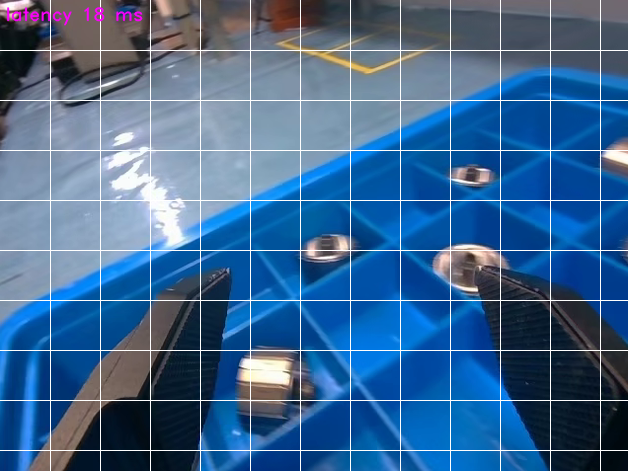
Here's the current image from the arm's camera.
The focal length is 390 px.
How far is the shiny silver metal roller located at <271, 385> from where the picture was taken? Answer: Around 0.147 m.
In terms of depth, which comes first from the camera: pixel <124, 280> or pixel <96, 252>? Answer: Pixel <124, 280>.
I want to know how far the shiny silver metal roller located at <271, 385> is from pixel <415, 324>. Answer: Around 0.079 m.
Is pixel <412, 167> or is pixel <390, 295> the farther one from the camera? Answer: Pixel <412, 167>.
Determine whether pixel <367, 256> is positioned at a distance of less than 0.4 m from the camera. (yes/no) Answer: Yes.
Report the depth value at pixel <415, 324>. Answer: Around 0.190 m.
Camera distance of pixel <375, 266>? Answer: Around 0.190 m.
